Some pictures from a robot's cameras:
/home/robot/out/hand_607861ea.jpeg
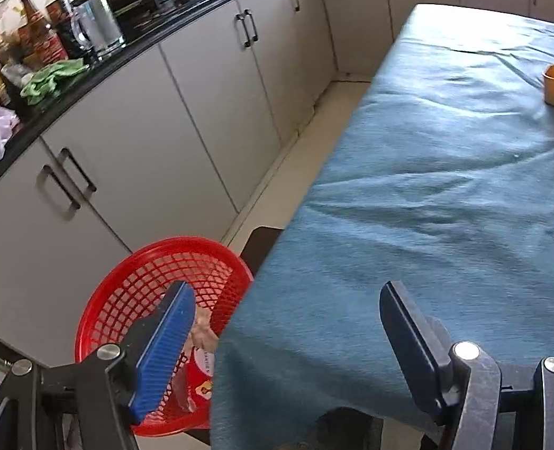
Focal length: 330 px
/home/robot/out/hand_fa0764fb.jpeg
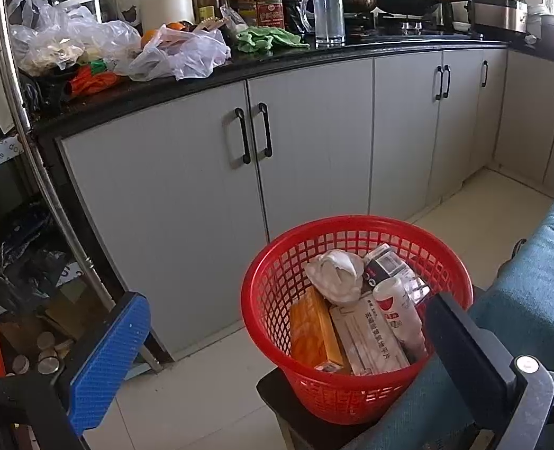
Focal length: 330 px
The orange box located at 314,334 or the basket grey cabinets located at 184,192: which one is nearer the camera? orange box
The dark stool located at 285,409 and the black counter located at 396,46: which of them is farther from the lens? black counter
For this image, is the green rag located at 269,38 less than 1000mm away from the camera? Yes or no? yes
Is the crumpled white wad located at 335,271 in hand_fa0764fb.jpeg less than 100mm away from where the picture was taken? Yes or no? no
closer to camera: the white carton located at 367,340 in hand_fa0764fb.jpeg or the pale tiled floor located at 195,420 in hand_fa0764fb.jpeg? white carton
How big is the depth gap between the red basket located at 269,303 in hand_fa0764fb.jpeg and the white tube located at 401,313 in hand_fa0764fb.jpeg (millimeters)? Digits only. 50
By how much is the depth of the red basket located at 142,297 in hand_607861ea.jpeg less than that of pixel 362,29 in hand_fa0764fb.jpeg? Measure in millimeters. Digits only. 562
